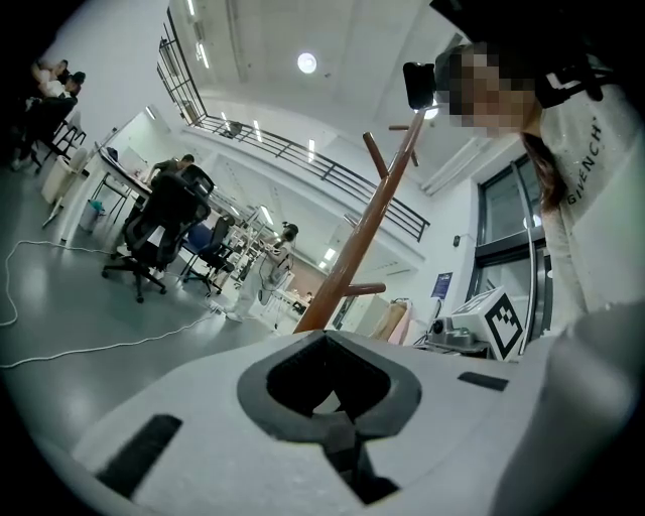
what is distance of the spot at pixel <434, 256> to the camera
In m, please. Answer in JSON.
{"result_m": 2.511}

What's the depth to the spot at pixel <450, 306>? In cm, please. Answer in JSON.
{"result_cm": 162.8}

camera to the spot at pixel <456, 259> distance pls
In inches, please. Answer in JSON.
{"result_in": 76.8}

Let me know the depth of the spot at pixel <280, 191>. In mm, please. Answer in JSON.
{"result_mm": 3440}

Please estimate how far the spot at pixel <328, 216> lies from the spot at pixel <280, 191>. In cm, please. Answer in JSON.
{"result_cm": 138.3}

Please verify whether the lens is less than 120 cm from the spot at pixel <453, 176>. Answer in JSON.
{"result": false}

